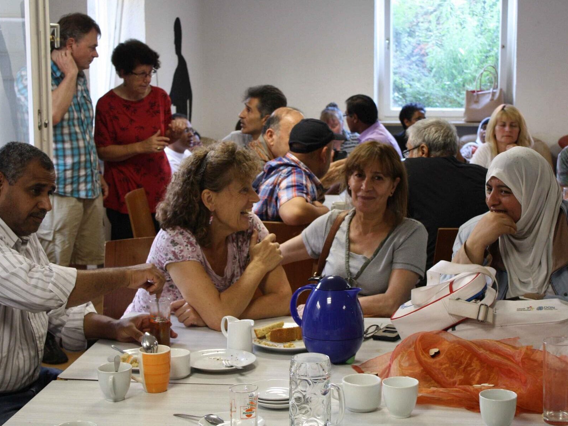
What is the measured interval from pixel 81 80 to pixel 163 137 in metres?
0.61

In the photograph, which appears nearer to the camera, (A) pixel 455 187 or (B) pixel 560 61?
(A) pixel 455 187

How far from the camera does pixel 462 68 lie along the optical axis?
7.62 metres

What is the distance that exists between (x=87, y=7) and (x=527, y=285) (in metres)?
3.64

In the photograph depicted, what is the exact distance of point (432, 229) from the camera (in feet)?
10.3

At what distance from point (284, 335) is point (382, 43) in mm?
6399

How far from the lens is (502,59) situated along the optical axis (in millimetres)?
7558

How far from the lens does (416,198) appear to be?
10.4 feet

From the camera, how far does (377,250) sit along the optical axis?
2.47 meters

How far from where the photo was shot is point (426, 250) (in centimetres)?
252

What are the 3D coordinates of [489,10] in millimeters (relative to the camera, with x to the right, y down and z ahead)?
(2348, -2307, 7529)

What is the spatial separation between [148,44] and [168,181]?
1.64m

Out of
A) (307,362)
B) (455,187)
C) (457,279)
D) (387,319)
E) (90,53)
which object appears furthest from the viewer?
(90,53)

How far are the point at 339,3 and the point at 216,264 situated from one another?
5.88 meters

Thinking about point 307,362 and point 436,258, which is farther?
point 436,258

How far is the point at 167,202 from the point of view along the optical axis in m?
2.27

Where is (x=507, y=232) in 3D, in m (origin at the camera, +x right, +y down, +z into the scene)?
(0.72, 0.06, 2.14)

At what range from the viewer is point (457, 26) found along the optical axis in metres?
7.57

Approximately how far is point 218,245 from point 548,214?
3.63 feet

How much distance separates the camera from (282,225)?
306cm

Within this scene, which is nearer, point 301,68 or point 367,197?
point 367,197

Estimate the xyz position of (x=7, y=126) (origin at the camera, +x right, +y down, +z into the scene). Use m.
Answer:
(-1.32, -0.41, 3.18)

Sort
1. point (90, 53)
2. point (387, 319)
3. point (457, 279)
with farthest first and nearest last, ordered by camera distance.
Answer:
point (90, 53)
point (387, 319)
point (457, 279)
